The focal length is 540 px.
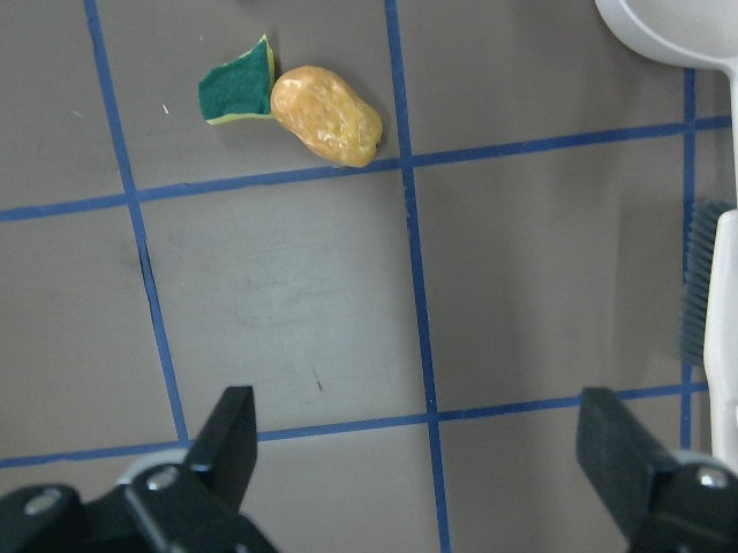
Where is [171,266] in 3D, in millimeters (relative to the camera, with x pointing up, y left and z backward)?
(7, 184, -478)

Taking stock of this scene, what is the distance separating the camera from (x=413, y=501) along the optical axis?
1.748 feet

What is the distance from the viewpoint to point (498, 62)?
0.44m

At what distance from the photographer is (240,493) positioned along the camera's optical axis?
0.12 m

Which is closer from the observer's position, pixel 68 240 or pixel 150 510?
pixel 150 510

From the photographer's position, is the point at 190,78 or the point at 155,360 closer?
the point at 190,78

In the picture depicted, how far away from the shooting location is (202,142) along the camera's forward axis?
453 millimetres

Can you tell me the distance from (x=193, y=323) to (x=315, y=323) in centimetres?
11.1

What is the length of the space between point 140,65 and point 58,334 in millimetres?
252

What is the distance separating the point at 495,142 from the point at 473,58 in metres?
0.07

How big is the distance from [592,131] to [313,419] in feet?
1.18

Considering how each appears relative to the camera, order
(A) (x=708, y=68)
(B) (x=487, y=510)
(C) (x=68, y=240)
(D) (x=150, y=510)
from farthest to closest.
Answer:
(B) (x=487, y=510), (C) (x=68, y=240), (A) (x=708, y=68), (D) (x=150, y=510)

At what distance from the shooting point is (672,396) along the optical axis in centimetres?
50.7

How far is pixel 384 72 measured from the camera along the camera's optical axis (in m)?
0.44

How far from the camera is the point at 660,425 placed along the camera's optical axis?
1.684 ft

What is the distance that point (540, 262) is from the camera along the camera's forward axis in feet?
1.57

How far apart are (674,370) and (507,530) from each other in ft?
0.74

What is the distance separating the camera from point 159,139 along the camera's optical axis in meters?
0.45

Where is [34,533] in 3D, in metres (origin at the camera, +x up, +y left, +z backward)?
(-0.041, 0.055, -0.085)

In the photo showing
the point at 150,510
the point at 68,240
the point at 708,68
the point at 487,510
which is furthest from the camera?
the point at 487,510

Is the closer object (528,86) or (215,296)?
(528,86)

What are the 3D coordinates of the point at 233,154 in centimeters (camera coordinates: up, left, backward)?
(10.1, 12.3, -45.6)

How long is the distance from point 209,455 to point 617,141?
44.5 cm
